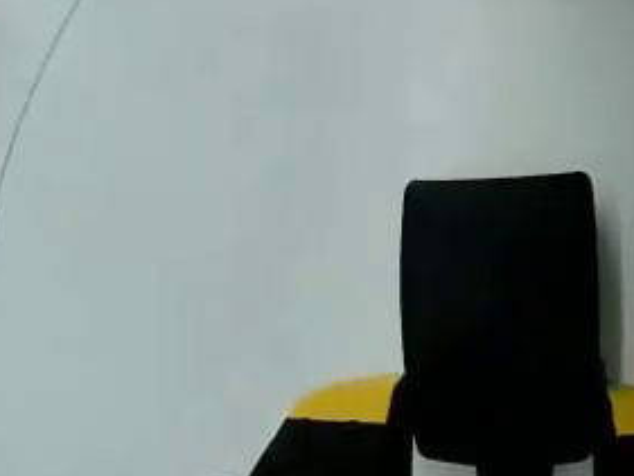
How much greater is the camera distance to the spot at pixel (199,80) than to the spot at pixel (447,125)? I need it in centimetres. -> 6.4 centimetres
How much greater is the camera distance to the spot at pixel (138,62) than to the spot at pixel (152,319)? I need it in centimetres. -> 5.4 centimetres
How much greater is the camera distance to the spot at pixel (260,219) than to the spot at pixel (386,389)? I need it in centimetres. -> 7.7 centimetres
what depth is the spot at pixel (231,362) at
I need it in centimetres. -> 17.5 centimetres
Tell me how far it is between the spot at pixel (447,125) and the spot at pixel (199,80). I need it in centimetres. -> 12.7 centimetres
